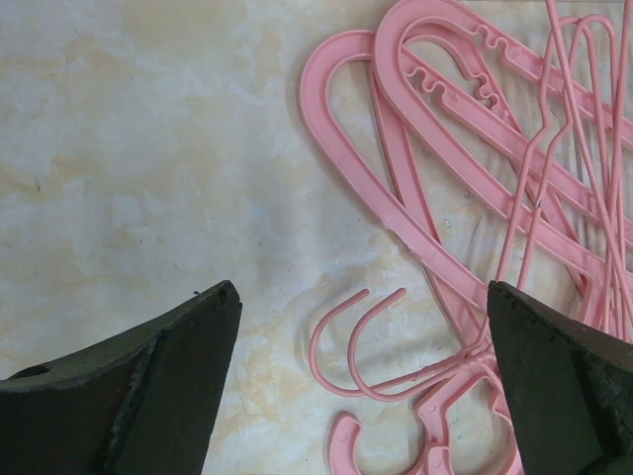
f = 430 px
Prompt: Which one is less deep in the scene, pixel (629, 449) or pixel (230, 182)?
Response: pixel (629, 449)

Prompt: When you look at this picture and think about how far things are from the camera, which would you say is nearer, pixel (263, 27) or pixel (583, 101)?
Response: pixel (263, 27)

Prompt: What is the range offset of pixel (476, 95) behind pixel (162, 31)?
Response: 1.5 inches

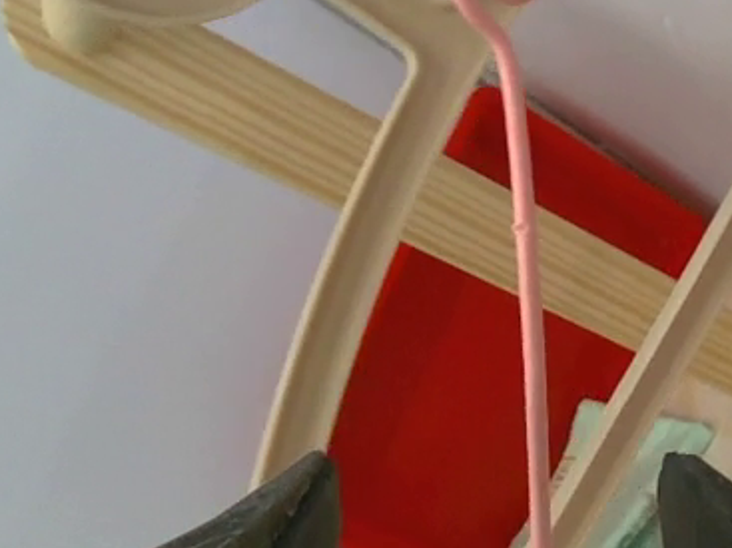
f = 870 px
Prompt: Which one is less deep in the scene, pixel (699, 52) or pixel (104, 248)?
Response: pixel (699, 52)

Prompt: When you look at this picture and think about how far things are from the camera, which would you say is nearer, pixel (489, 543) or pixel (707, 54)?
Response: pixel (707, 54)

